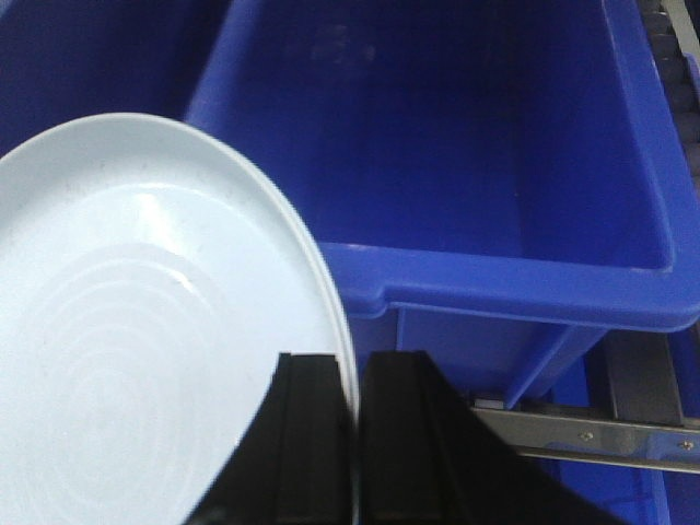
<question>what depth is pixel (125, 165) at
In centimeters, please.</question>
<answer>15.7</answer>
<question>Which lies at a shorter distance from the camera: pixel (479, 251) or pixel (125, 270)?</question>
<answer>pixel (125, 270)</answer>
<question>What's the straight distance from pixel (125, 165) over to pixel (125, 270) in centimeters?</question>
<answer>3.0</answer>
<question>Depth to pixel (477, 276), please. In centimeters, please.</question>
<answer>19.7</answer>
